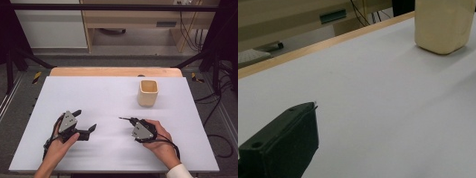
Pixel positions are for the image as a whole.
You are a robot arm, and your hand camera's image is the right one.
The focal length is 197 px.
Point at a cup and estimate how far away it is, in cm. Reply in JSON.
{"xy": [444, 19], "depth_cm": 30.4}
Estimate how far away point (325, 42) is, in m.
0.485
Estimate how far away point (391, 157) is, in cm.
19.1
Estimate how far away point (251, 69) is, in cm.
39.3
